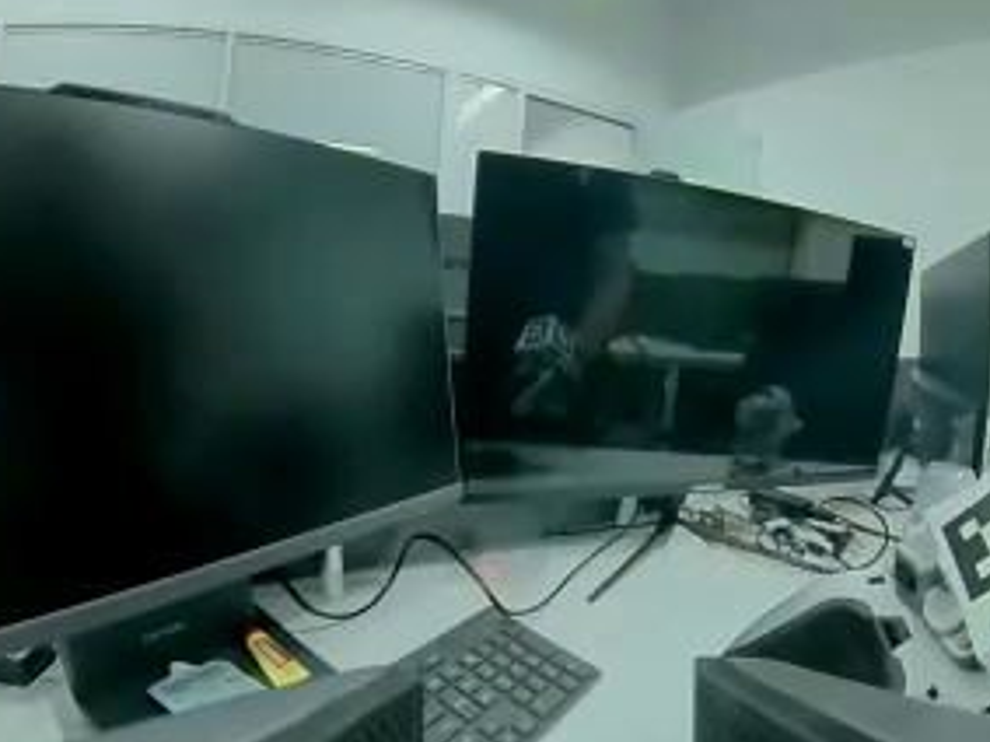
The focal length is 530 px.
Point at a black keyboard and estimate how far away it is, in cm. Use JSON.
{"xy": [501, 680], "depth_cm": 40.5}
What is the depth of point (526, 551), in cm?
66.9
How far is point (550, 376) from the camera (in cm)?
55.8
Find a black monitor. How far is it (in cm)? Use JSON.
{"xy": [662, 337], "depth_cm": 58.6}
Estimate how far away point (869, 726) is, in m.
0.070
